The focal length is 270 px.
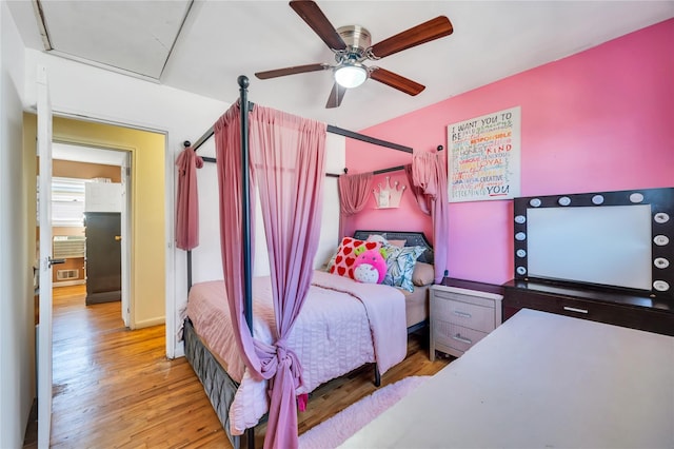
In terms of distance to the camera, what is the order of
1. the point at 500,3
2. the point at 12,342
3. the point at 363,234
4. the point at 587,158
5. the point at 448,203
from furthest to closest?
the point at 363,234 > the point at 448,203 > the point at 587,158 > the point at 500,3 > the point at 12,342

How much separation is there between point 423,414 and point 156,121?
303 cm

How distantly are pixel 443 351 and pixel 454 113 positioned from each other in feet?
7.65

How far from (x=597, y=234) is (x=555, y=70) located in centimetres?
135

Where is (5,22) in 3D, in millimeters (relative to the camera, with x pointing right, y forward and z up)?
(-1860, 1504, 1133)

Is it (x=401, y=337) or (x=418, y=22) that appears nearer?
(x=418, y=22)

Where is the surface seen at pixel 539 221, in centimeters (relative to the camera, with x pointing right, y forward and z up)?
(167, 221, 2)

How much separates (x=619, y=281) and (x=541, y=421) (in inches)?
82.4

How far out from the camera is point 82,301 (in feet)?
14.5

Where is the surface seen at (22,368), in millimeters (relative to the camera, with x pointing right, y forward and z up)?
(-1862, 1586, -852)

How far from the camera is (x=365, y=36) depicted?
184 cm

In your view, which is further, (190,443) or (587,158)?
(587,158)

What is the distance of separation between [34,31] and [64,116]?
22.3 inches

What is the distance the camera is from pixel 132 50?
203 cm

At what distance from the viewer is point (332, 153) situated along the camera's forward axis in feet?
12.6

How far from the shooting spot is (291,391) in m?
1.45

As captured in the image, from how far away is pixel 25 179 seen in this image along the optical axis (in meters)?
1.85

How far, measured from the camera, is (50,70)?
2068 mm

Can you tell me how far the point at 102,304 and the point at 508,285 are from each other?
5637mm

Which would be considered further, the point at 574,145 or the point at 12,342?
the point at 574,145

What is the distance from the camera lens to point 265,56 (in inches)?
83.7

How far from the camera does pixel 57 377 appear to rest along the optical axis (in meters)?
2.26

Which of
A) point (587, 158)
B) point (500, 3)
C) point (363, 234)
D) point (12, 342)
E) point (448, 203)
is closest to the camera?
point (12, 342)
